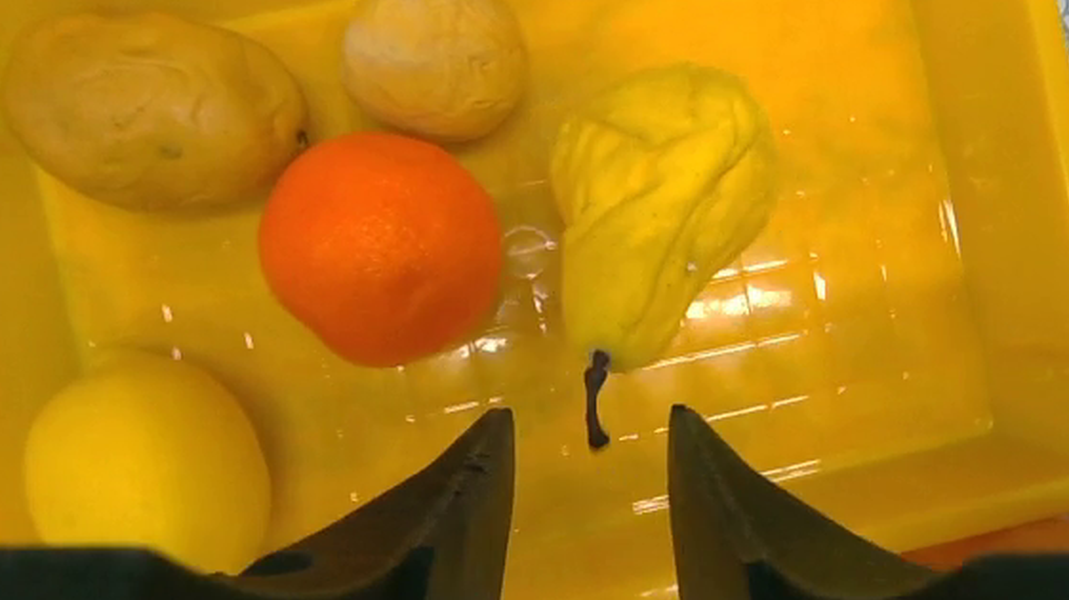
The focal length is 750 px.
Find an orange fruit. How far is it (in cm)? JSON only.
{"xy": [378, 237], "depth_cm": 21.9}
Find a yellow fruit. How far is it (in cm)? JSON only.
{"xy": [141, 454], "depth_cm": 22.2}
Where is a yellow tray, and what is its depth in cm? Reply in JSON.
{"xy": [907, 351], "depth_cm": 29.9}
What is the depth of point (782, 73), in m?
0.295
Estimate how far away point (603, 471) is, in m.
0.292
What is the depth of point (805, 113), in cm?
29.6
